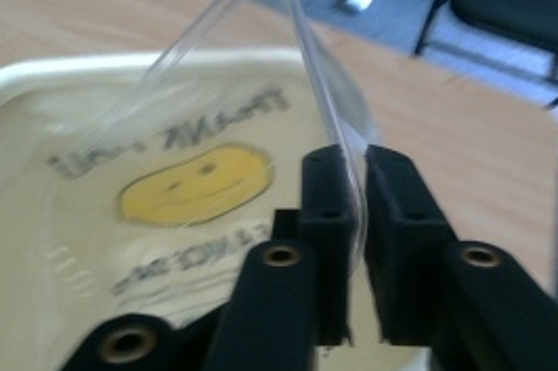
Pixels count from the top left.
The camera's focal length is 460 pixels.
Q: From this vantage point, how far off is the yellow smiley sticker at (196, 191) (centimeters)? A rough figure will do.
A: 27 cm
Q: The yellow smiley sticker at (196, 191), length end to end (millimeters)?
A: 93 mm
